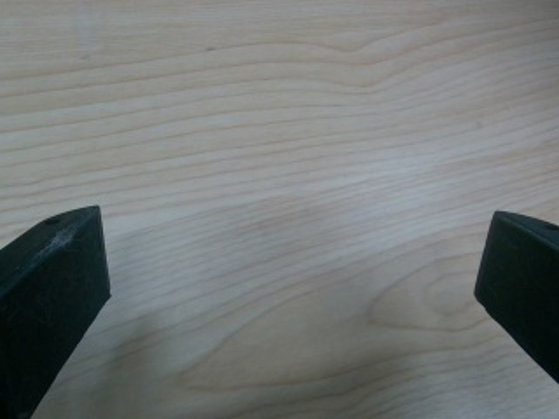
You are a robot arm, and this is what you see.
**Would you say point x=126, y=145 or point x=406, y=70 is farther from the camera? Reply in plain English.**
Of point x=126, y=145 and point x=406, y=70, the camera is farther from point x=406, y=70.

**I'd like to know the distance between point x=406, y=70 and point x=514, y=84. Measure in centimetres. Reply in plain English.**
Straight-line distance, point x=406, y=70 to point x=514, y=84: 5.2 centimeters.

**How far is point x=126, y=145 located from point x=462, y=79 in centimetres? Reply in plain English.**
Going straight from point x=126, y=145 to point x=462, y=79 covers 15.3 centimeters.

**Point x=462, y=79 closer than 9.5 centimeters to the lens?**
Nope.

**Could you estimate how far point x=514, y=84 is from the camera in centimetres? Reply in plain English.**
Point x=514, y=84 has a depth from the camera of 18.4 centimeters.

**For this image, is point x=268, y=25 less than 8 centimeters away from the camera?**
Nope.

